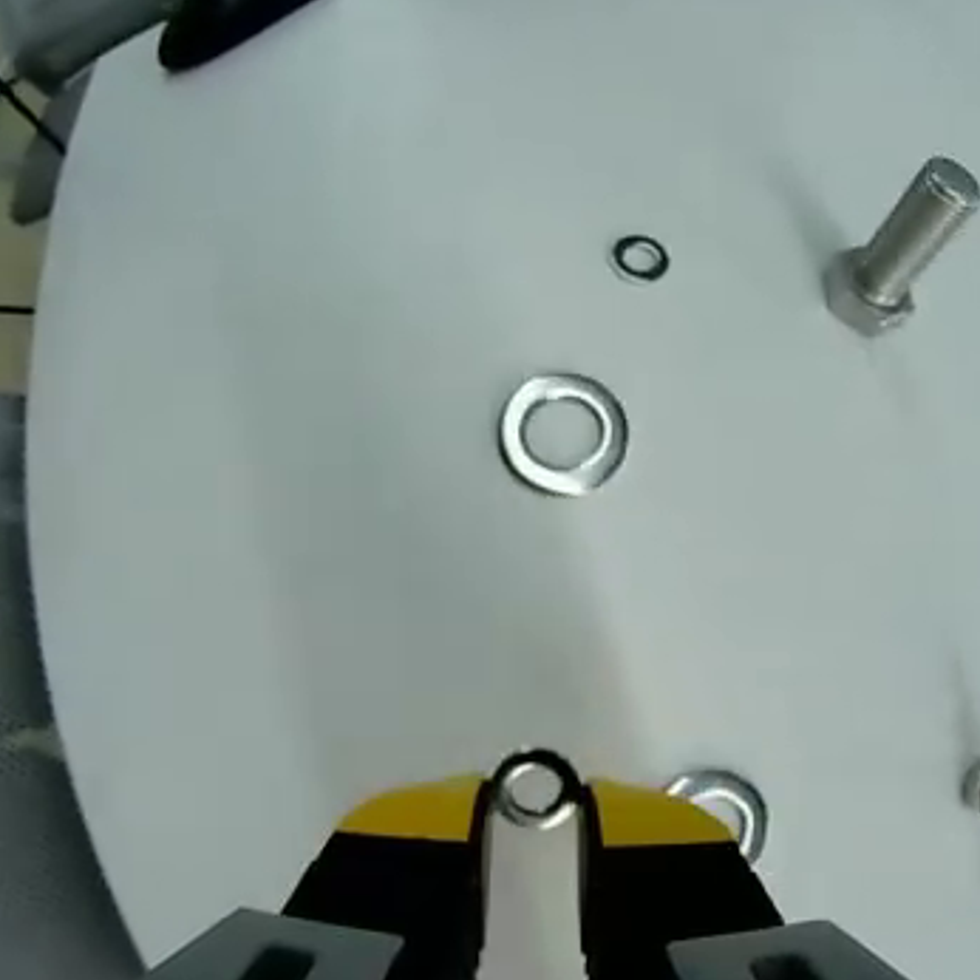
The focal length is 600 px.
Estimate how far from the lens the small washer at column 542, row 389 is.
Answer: 16.4 centimetres
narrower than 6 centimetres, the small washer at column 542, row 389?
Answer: yes
